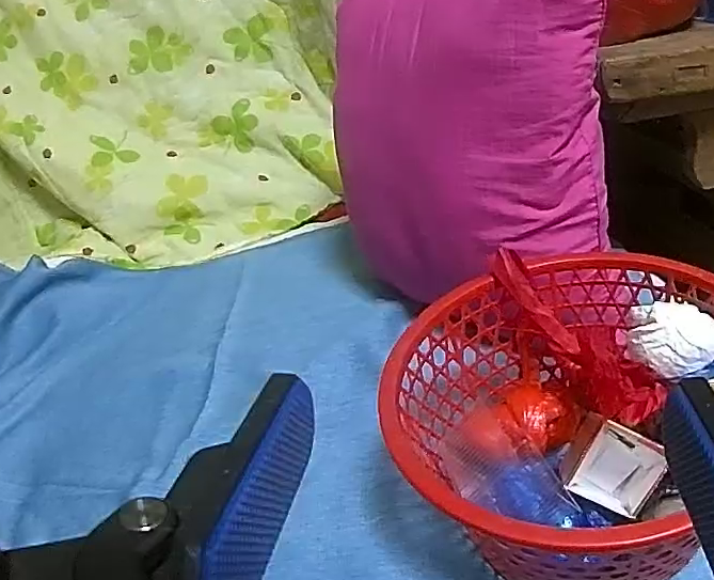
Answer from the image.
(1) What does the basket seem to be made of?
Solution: It seems to be made of plastic.
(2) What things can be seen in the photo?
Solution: A pink cushion, a red basket holding assorted items, a blue cloth, a green leaf-patterned cloth, some wooden furniture and the gripper's jaws are in view.
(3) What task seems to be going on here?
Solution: Possibly picking up or tidying items with a gripper
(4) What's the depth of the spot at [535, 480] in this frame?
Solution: Around 37.2 centimeters.
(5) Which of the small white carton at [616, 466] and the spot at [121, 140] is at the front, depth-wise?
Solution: The small white carton at [616, 466].
